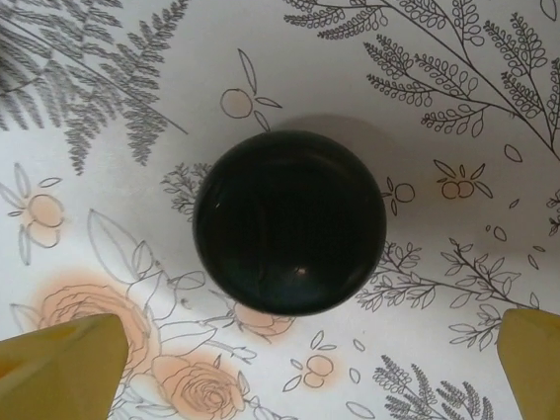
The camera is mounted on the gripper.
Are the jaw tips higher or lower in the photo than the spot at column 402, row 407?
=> higher
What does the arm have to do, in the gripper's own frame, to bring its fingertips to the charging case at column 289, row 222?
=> 6mm left; 23mm up; 12mm forward
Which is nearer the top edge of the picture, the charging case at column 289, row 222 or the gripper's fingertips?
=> the charging case at column 289, row 222
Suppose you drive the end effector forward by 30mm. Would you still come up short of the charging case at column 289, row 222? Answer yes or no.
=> no
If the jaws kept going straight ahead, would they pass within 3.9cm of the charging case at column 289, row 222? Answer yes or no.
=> yes
